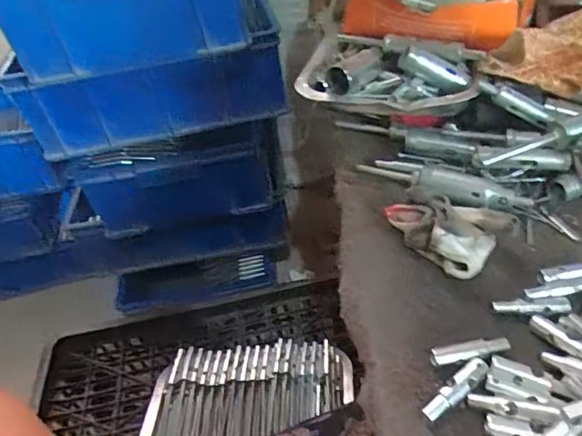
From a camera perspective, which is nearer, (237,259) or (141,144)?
(141,144)

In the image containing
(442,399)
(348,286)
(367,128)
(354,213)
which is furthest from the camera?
(367,128)

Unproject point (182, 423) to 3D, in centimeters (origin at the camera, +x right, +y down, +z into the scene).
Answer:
(-13.0, 25.3, 62.5)

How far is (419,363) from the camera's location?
30.7cm

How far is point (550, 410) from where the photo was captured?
10.32 inches

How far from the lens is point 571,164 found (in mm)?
399

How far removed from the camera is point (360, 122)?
50.5 cm

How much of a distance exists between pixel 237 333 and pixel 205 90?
37.1cm

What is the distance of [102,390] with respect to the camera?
0.72 m

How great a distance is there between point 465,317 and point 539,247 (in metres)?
0.10

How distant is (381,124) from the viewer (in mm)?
498

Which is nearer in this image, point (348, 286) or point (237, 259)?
point (348, 286)

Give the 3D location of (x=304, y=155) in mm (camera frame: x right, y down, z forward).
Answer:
(36, -156, 1234)

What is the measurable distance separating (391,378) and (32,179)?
35.55 inches

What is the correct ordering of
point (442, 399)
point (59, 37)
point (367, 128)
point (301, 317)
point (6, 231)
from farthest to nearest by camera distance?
1. point (6, 231)
2. point (301, 317)
3. point (59, 37)
4. point (367, 128)
5. point (442, 399)

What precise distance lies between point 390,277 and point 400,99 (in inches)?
7.19

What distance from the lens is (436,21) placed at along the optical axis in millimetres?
457

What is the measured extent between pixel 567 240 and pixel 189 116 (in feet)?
1.97

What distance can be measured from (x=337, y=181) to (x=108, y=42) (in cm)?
40.6

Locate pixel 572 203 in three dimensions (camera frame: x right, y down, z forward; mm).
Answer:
(243, -13, 399)

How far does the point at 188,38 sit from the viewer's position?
0.67 meters

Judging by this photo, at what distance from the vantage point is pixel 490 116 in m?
0.45
